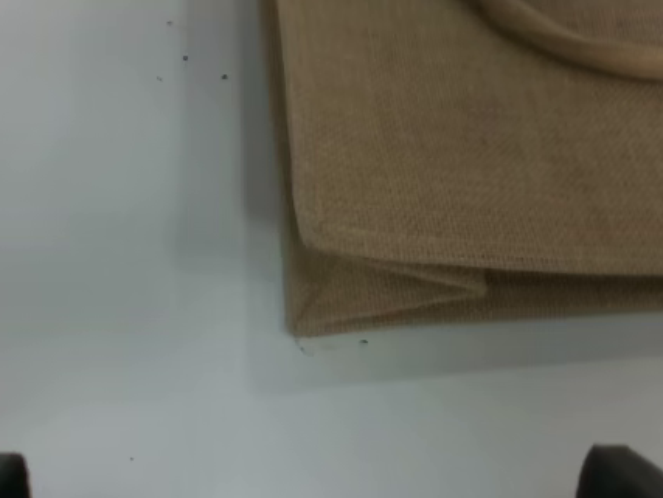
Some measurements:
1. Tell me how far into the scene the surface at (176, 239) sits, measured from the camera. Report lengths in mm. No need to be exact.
~392 mm
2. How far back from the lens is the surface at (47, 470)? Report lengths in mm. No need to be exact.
~332 mm
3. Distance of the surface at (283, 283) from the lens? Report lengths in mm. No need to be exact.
~386 mm
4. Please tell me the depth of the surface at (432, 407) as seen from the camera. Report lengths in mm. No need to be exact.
~363 mm
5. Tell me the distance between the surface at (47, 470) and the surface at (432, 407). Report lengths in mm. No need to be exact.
~146 mm
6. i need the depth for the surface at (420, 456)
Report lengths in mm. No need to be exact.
~351 mm
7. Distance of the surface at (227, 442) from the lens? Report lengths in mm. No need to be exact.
~346 mm
